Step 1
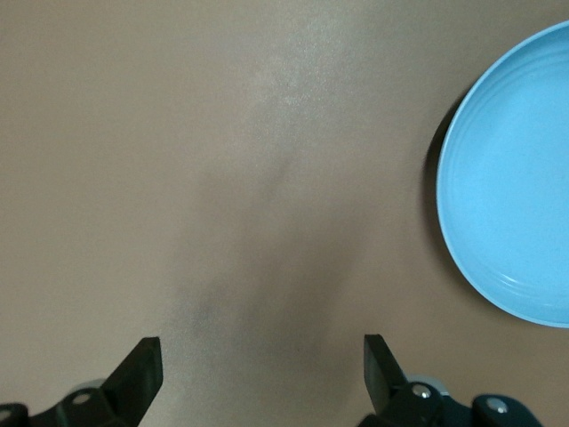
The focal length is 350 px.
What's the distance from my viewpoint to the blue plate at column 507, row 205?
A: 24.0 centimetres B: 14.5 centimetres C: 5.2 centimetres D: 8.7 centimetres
A
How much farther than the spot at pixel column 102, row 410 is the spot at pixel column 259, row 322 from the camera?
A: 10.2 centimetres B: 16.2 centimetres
B
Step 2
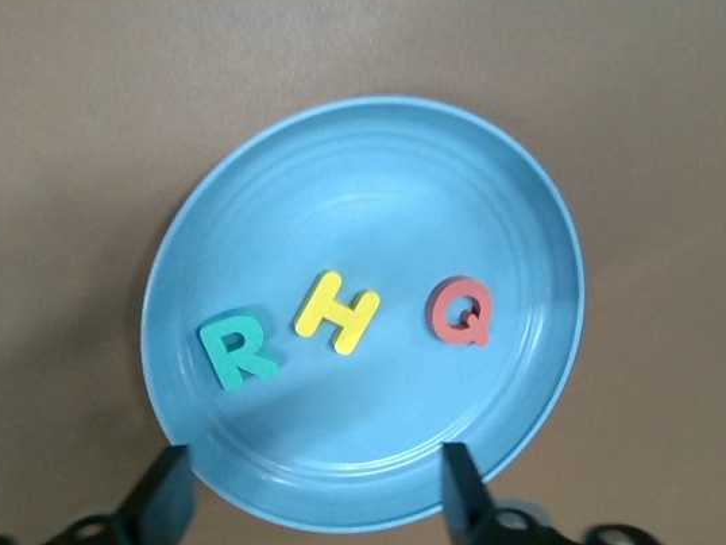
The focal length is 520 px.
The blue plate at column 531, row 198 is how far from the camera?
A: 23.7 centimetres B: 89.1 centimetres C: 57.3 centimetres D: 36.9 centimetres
A
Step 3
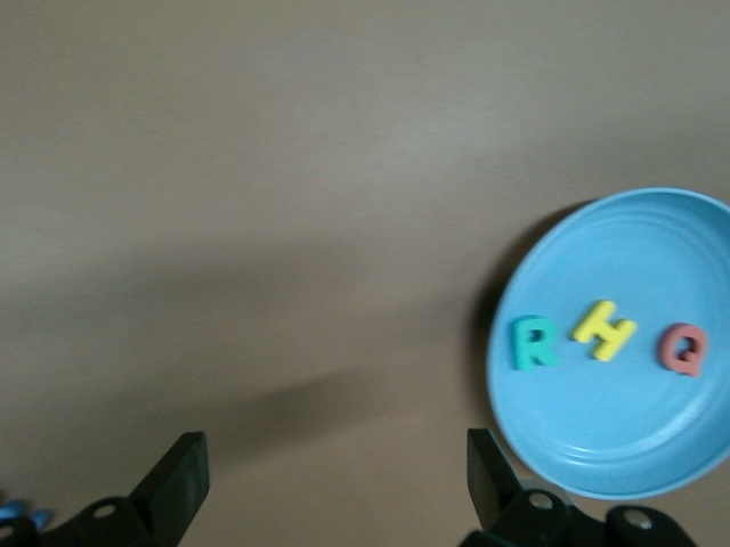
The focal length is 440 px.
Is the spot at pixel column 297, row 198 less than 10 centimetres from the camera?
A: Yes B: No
B
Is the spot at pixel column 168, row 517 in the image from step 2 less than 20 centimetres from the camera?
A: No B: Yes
B
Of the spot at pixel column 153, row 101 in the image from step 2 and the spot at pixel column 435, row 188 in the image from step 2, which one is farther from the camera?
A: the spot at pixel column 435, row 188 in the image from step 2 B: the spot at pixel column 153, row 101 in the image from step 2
A
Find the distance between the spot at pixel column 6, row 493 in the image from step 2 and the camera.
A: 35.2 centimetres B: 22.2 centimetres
B
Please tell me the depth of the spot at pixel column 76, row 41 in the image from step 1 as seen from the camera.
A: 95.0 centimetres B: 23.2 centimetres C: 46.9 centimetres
B
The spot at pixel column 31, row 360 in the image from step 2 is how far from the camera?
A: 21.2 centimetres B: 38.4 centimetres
A
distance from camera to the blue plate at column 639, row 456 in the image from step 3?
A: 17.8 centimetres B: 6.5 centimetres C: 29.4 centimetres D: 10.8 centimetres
C
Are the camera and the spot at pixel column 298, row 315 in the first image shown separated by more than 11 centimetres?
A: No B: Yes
B
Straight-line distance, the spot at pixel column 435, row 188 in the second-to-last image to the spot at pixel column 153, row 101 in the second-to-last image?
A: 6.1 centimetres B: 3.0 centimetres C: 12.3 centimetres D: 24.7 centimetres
C
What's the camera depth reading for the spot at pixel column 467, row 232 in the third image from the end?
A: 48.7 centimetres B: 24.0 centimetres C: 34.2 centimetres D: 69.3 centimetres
B
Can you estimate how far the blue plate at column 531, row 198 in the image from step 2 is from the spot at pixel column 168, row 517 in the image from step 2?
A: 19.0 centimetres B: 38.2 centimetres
A
